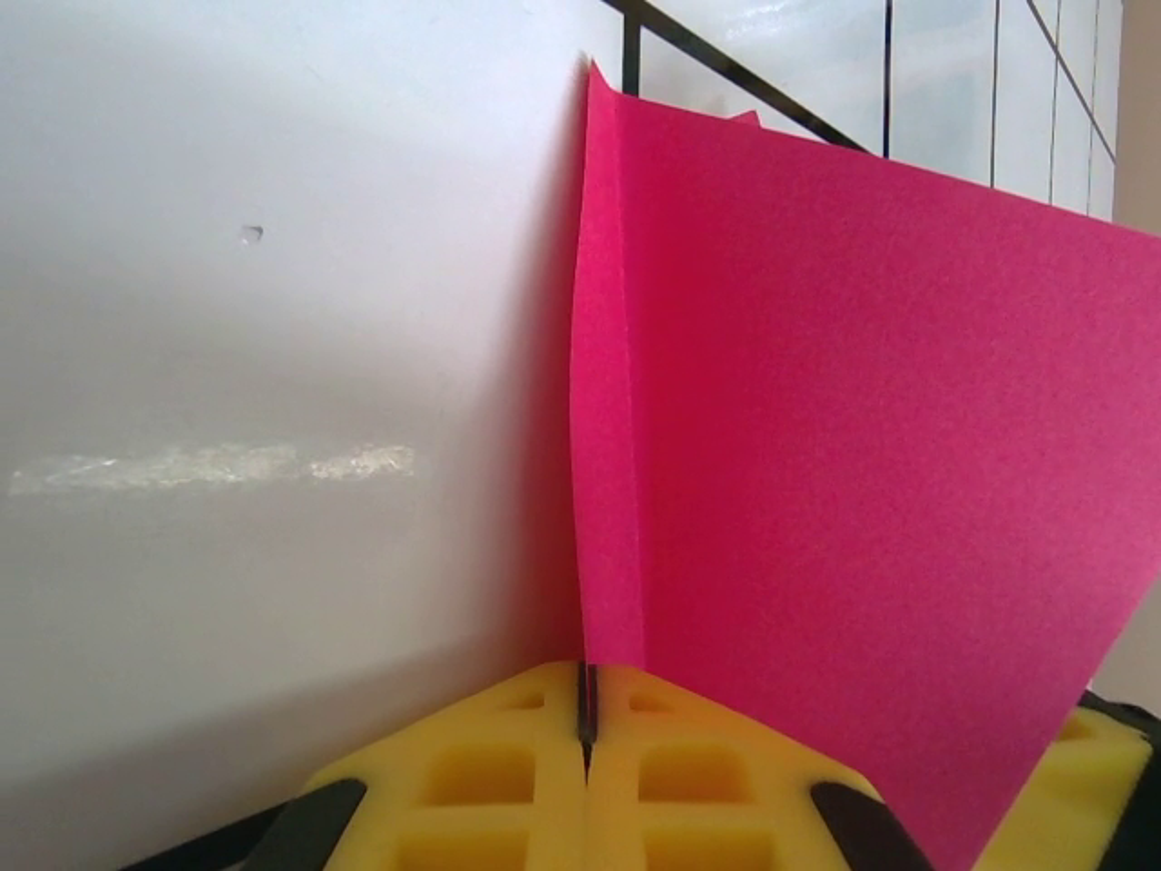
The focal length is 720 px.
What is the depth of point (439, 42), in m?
0.080
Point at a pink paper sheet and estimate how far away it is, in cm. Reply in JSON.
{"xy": [868, 376], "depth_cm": 9.6}
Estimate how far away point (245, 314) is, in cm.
6.6
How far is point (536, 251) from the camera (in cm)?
9.2
